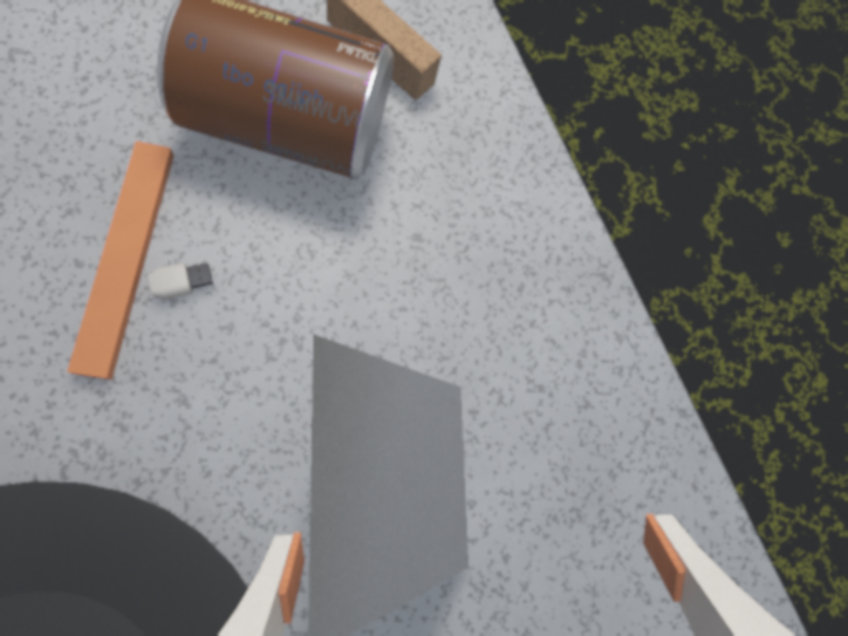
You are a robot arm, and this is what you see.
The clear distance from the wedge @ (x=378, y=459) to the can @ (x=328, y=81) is 113 mm.
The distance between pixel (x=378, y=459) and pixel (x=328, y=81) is 187 mm.
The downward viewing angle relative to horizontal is 74°.
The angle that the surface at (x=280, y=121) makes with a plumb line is 30°.
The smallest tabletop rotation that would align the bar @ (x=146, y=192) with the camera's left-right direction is 82°.
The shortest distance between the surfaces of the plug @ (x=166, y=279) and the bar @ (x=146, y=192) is 6 mm.
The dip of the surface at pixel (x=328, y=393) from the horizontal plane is 61°.
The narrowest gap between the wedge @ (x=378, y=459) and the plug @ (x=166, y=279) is 84 mm.
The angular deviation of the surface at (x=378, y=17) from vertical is 89°.
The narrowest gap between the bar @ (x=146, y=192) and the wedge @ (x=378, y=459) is 109 mm.
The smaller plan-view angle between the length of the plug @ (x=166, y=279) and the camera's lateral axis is 16°.
